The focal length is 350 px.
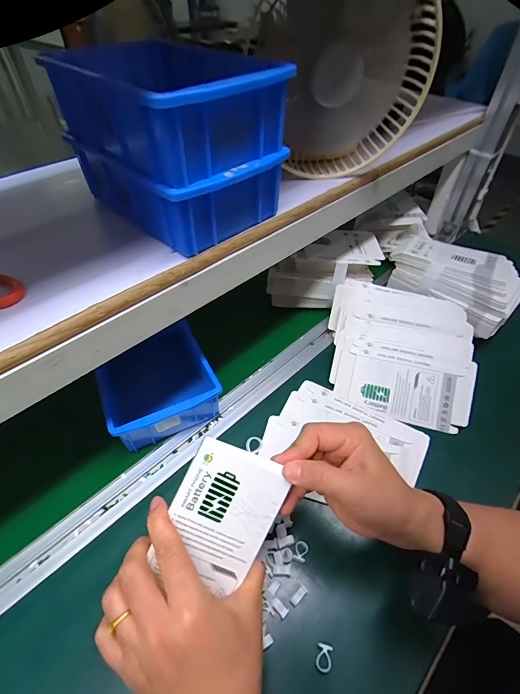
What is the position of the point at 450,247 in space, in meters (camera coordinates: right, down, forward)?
(0.318, -0.166, 0.582)

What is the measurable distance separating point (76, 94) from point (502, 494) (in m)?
0.611

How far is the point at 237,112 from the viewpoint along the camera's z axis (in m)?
0.264

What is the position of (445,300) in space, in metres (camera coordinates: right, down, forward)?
(0.285, -0.072, 0.537)

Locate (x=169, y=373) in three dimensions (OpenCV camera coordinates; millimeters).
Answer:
(-134, 39, 519)

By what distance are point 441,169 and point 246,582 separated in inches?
29.72

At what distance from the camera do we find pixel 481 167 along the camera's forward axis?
64.8 cm

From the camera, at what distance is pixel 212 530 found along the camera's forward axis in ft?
0.865

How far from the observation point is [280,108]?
29.0 centimetres

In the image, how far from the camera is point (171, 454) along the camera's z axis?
17.12 inches

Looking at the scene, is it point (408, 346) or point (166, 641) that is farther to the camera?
point (408, 346)

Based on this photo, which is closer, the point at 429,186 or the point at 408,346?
the point at 408,346

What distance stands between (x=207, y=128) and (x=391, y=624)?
446 mm

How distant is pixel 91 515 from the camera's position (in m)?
0.385

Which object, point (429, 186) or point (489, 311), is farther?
point (429, 186)

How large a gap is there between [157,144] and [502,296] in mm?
491

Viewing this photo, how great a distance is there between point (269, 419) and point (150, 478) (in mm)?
160

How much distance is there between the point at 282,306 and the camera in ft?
1.975

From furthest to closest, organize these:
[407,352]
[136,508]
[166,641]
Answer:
[407,352], [136,508], [166,641]

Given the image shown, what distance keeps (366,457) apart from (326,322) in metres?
0.318

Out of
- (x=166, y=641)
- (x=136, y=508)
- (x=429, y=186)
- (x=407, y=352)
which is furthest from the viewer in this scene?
(x=429, y=186)

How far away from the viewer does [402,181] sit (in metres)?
0.527

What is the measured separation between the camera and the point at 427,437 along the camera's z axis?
432 mm
